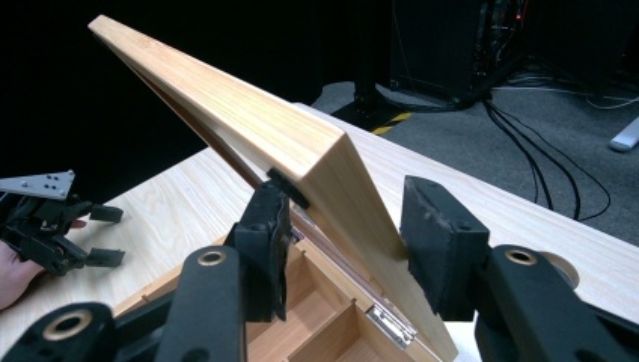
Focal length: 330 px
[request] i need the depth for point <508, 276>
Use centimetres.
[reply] 6.1 cm
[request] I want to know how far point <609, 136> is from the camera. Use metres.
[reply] 1.334 m
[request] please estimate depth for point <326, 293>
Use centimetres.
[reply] 32.3 cm
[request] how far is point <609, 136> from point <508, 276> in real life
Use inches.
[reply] 68.2 in
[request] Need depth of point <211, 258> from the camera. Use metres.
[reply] 0.069 m
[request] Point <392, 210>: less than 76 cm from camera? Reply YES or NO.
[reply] YES
